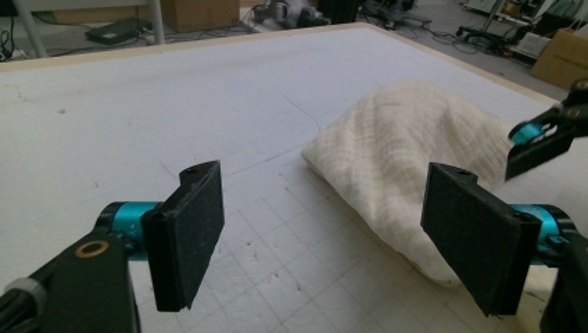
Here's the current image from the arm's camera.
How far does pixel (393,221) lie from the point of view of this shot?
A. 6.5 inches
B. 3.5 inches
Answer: A.
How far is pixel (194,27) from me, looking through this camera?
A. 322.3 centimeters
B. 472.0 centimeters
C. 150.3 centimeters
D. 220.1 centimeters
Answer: D.
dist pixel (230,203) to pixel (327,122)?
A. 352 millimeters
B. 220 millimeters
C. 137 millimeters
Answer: C.
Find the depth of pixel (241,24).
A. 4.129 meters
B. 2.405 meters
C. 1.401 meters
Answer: B.
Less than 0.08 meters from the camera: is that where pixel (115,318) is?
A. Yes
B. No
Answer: A.
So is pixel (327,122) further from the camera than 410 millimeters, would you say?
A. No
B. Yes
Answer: A.
